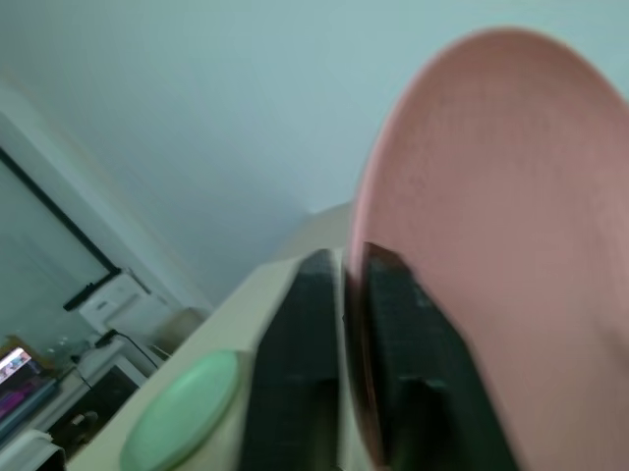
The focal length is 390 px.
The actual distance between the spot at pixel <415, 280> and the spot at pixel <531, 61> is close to 12.4 cm.
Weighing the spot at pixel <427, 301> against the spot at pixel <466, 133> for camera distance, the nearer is the spot at pixel <427, 301>.
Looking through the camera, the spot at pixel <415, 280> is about 7.7 cm away.
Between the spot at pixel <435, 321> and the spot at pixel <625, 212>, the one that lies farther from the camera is the spot at pixel <625, 212>.
